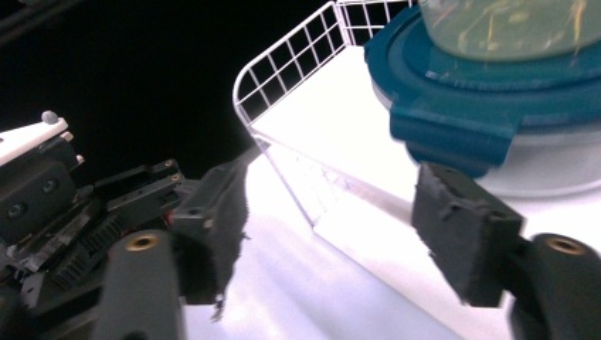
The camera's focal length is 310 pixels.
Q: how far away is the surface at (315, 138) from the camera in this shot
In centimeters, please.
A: 25.8 centimeters
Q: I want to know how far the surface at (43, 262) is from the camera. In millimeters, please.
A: 157 millimeters
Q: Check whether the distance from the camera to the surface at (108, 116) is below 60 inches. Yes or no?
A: yes
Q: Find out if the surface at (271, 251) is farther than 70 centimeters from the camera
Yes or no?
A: no
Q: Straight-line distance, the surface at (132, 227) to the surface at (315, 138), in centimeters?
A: 14.9 centimeters
